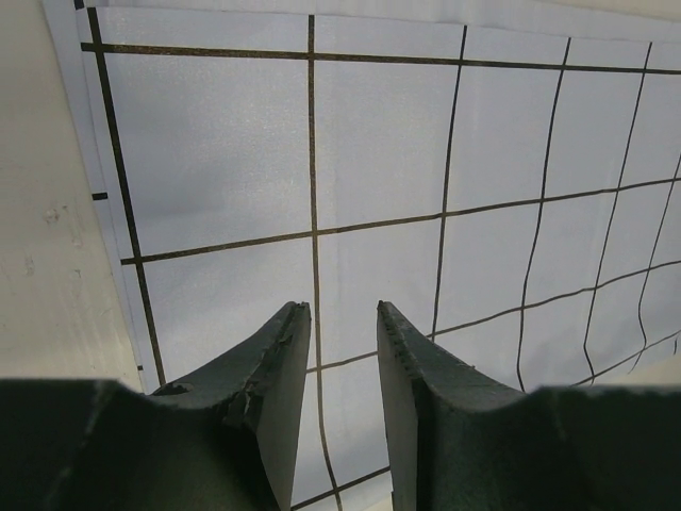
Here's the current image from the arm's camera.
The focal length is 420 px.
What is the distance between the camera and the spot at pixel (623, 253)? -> approx. 35.1 cm
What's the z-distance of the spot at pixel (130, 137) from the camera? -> approx. 16.5 cm
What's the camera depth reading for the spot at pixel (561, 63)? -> approx. 25.1 cm
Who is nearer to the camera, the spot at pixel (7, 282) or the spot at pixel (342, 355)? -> the spot at pixel (7, 282)
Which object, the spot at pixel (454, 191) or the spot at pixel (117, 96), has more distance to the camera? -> the spot at pixel (454, 191)
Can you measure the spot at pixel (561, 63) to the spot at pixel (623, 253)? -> approx. 18.5 cm
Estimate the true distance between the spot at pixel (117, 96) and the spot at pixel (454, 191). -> approx. 17.8 cm
